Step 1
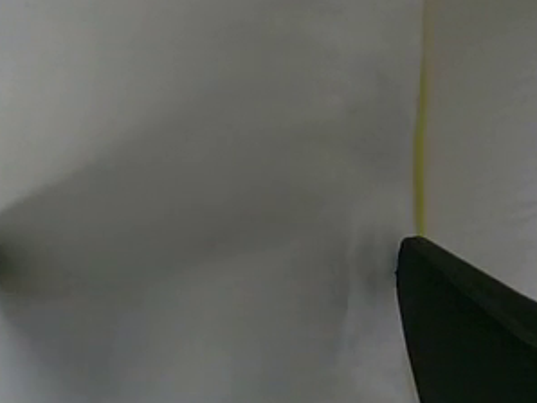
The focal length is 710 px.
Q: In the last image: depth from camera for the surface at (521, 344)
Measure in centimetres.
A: The surface at (521, 344) sits about 9.3 cm away.
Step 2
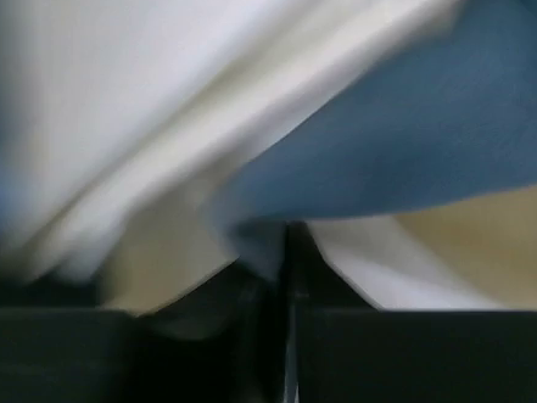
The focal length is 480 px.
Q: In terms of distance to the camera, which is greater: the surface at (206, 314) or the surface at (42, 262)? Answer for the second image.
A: Probably the surface at (42, 262).
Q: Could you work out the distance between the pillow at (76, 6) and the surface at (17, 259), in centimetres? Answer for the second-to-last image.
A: It comes to 5.9 cm.
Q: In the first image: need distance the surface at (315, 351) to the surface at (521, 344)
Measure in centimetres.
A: Approximately 7.4 cm.
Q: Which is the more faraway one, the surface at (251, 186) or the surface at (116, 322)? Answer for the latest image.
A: That would be the surface at (251, 186).
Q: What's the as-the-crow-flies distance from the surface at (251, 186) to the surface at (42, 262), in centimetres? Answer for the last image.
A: Estimated: 5.2 cm.
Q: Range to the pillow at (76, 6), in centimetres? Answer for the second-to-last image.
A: The depth is 14.4 cm.
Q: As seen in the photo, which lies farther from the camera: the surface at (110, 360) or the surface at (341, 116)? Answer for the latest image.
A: The surface at (341, 116), I'd say.
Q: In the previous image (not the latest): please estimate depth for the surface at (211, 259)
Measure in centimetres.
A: It's roughly 15.5 cm from the lens.
